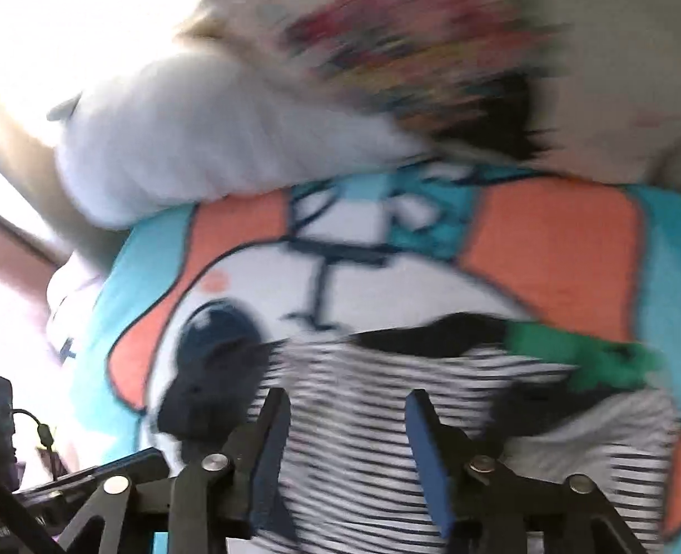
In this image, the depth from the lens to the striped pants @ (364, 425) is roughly 8 inches.
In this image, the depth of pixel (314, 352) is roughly 9 inches.
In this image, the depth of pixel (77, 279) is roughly 34 inches.
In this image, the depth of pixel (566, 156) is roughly 7 inches.
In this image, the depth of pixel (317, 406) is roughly 8 inches.
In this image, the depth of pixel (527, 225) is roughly 9 inches.
